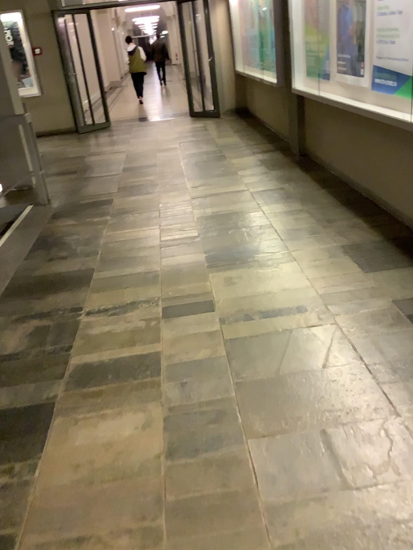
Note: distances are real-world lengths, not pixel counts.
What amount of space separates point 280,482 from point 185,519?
33cm

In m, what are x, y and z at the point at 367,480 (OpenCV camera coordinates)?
(0.52, 0.67, 1.69)

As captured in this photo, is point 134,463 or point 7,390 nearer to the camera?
point 134,463

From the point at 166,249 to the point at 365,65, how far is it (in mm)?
2059

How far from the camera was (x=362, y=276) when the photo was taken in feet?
9.86

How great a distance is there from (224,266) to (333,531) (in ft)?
6.58

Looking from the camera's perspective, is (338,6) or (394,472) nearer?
(394,472)

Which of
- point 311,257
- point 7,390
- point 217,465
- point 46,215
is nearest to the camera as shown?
point 217,465

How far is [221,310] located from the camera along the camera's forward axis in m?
2.83

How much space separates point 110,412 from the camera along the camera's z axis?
215 cm

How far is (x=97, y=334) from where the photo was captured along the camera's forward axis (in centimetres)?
274

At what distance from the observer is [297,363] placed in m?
2.31

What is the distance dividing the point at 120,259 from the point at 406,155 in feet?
6.95

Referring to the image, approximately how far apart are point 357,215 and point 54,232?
8.24 feet

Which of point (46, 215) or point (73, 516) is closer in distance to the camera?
point (73, 516)

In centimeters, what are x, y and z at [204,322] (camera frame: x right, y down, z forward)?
(-1, 25, 273)

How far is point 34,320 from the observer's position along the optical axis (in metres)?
2.97

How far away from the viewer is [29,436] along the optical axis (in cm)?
207

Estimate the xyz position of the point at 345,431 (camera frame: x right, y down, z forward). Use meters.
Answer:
(0.51, 0.57, 1.90)

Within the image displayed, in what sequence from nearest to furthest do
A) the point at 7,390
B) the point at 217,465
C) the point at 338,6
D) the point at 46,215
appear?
the point at 217,465
the point at 7,390
the point at 338,6
the point at 46,215

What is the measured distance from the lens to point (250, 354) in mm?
2422

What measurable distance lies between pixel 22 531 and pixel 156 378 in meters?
0.83

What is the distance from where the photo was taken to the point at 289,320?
2659 millimetres
